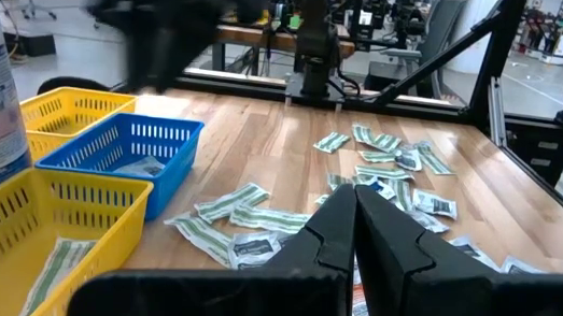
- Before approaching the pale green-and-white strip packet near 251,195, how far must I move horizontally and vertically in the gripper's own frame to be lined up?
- left 9.6 cm, down 14.2 cm
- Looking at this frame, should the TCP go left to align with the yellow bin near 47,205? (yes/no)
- yes
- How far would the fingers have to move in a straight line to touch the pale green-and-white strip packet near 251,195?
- 32.4 cm
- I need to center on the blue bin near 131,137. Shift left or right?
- left
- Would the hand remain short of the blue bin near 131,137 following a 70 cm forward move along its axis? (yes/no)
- no
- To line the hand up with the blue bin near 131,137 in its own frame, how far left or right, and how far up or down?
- left 25.9 cm, down 8.7 cm
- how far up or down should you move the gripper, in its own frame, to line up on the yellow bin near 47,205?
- down 10.4 cm
